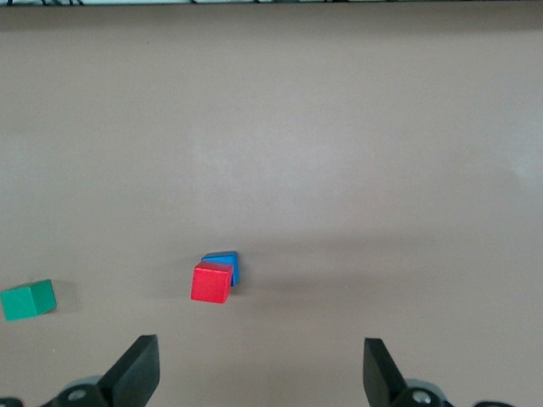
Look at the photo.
In the pointing direction, the distance still to close between the jaws and the red block near (211,277) is 325mm.
The separation between the fingertips and the blue block near (227,257) measures 392mm.
With the gripper as reference, the red block near (211,277) sits to the left.
